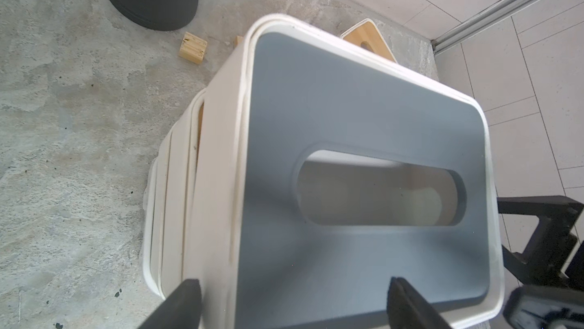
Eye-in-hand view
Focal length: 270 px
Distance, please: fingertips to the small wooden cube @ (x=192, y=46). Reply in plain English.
I estimate 333 millimeters.
